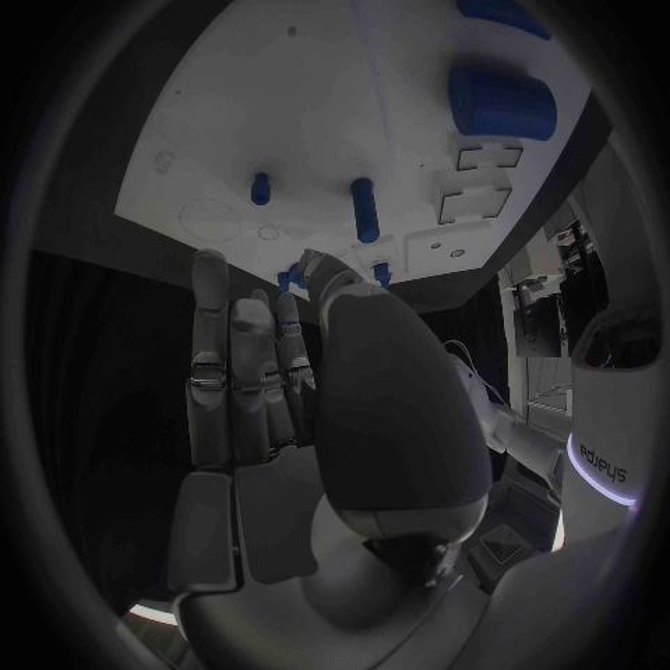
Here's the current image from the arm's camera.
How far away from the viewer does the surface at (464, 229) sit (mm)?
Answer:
The range from the camera to the surface at (464, 229) is 176 millimetres.
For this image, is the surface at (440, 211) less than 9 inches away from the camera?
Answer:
Yes
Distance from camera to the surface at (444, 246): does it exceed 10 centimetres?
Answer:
Yes
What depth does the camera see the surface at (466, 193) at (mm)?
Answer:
From the lens, the surface at (466, 193) is about 113 millimetres away.
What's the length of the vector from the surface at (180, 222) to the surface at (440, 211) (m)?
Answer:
The 3D distance between the surface at (180, 222) and the surface at (440, 211) comes to 0.233 metres.
